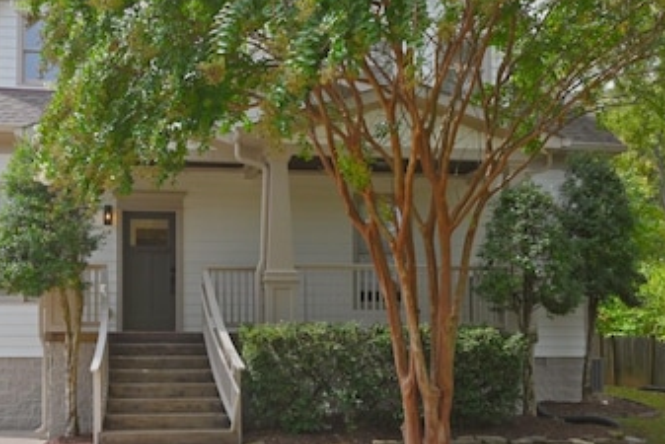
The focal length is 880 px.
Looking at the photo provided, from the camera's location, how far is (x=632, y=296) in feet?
45.9

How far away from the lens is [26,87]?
1322cm

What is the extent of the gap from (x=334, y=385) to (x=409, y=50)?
4.72 meters

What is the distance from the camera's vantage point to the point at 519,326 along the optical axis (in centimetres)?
1261

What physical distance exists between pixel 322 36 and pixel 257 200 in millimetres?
8421

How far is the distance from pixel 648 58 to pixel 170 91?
14.0 ft

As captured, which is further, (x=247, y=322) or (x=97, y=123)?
(x=247, y=322)

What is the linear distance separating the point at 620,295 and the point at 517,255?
108 inches

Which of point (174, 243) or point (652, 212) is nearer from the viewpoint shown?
point (174, 243)

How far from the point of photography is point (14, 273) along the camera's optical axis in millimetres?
9726

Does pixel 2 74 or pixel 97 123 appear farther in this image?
pixel 2 74

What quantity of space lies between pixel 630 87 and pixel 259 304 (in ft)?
18.1

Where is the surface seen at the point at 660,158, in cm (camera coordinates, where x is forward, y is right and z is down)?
(3459, 1193, -227)

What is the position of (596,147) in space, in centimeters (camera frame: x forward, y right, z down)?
(1427, 400, -113)

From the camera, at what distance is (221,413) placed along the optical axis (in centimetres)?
1018

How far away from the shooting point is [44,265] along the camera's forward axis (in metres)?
9.84

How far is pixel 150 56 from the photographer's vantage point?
6.57m

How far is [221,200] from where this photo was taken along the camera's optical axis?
44.6 ft

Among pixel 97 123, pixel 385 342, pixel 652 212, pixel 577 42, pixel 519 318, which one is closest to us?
pixel 97 123

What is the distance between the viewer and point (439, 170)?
25.5 ft

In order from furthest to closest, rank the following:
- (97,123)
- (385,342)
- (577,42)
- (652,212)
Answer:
1. (652,212)
2. (385,342)
3. (577,42)
4. (97,123)

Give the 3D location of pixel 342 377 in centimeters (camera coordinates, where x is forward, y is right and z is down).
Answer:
(1032, 11, 182)

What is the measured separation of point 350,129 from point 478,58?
1.22 meters
